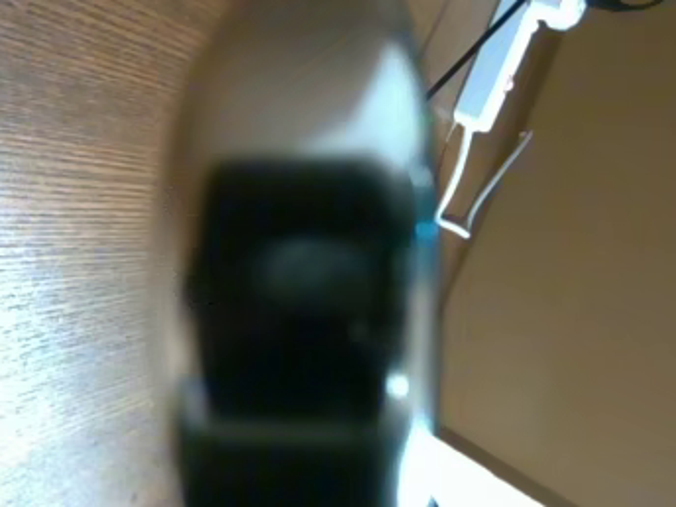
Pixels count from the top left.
What distance separates the surface at (144, 124) from the camera?
(A) 23.8 inches
(B) 13.9 inches
(C) 8.2 inches
(D) 4.8 inches
C

Estimate the camera's range to the surface at (109, 454).
(A) 7.7 inches
(B) 3.7 inches
(C) 11.0 inches
(D) 5.3 inches
C

How far are the surface at (643, 193) and the surface at (519, 162) from each other?
(A) 3.7 inches
(B) 6.6 inches
(C) 12.0 inches
(D) 21.6 inches
B

distance from the surface at (105, 156) to the surface at (144, 124), in inches?
0.7 inches.

How far does the camera sit from the surface at (643, 193)?
(A) 32.4 inches
(B) 15.5 inches
(C) 7.4 inches
(D) 3.6 inches
A

Which one is less deep in the scene, the surface at (105, 156) or the surface at (519, 162)?
(A) the surface at (105, 156)
(B) the surface at (519, 162)
A

Looking at this photo, what's the depth of the surface at (81, 447)?
(A) 10.2 inches
(B) 4.7 inches
A

